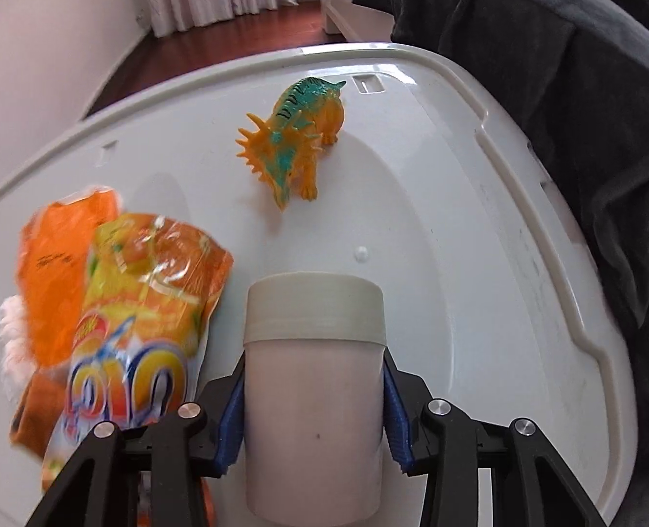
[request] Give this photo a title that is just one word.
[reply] Gripped
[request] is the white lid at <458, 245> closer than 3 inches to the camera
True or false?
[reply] false
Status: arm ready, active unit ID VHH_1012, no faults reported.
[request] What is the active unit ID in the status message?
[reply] The active unit ID is VHH_1012.
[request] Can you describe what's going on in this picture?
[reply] A black gripper with blue pads is closed around a pale bottle with a lid, above a white plastic surface. A toy dinosaur stands further back, and some colorful plastic packaging lies on the left. Dark fabric hangs along the right side, and a reddish-brown floor shows at the top.
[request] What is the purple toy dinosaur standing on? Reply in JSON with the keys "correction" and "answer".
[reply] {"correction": "The toy dinosaur is orange and teal, not purple.", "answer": "a white plastic surface"}
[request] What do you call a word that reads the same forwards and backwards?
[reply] A palindrome
